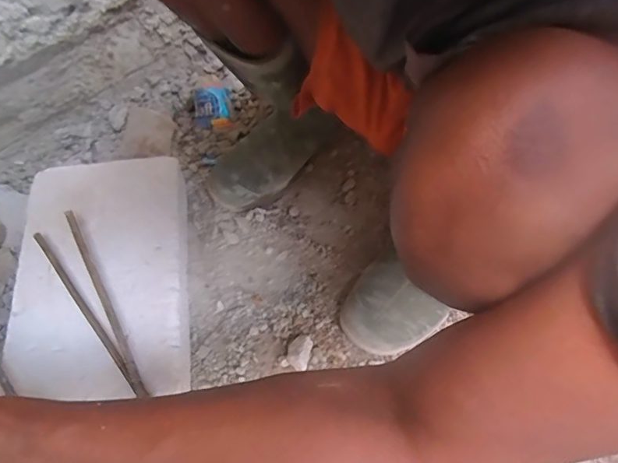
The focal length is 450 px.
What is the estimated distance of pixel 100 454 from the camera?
0.25 meters

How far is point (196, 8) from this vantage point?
0.33 metres

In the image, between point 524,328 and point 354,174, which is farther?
point 354,174

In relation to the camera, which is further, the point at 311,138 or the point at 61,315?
the point at 311,138

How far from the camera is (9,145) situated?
62.6 centimetres

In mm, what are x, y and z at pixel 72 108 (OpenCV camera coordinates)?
(-364, -190, 657)

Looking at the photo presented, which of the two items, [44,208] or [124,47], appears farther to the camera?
[124,47]

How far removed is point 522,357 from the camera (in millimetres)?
176

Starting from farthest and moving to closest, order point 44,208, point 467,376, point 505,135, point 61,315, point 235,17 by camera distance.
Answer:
point 44,208, point 61,315, point 235,17, point 467,376, point 505,135

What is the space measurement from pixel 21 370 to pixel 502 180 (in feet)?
1.69

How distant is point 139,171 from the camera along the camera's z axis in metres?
0.59

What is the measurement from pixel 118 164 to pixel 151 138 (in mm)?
77

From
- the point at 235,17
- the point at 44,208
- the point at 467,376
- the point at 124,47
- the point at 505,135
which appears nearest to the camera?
the point at 505,135

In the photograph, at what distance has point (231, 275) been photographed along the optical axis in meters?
0.60

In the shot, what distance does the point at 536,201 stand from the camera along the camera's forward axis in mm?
171

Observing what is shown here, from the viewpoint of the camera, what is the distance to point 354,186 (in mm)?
654

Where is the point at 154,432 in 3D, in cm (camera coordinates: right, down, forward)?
(-8.9, 11.5, 25.0)

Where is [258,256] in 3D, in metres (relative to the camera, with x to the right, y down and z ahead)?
(-0.071, 0.034, 0.616)

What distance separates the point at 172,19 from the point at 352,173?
1.184 feet

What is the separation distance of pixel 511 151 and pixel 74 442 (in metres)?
0.27

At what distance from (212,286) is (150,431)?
348 millimetres

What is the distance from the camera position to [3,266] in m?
0.60
